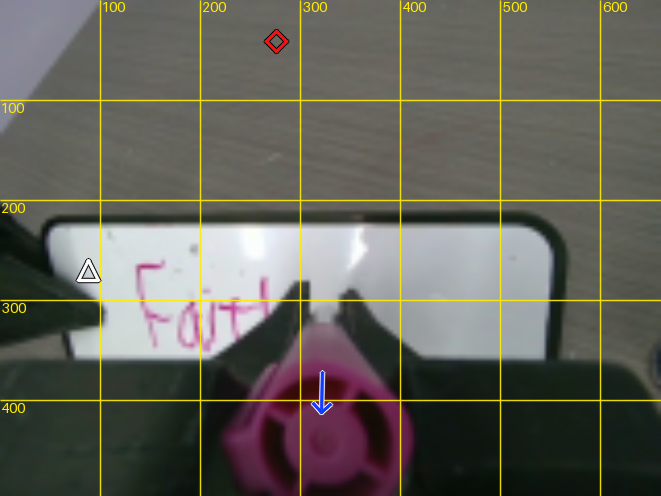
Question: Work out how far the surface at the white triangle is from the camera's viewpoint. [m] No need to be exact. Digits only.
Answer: 0.25

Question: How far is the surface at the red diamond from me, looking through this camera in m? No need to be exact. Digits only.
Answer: 0.47

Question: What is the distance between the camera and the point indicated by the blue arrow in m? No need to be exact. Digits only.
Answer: 0.05

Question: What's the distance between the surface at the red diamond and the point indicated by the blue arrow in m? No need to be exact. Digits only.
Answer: 0.50

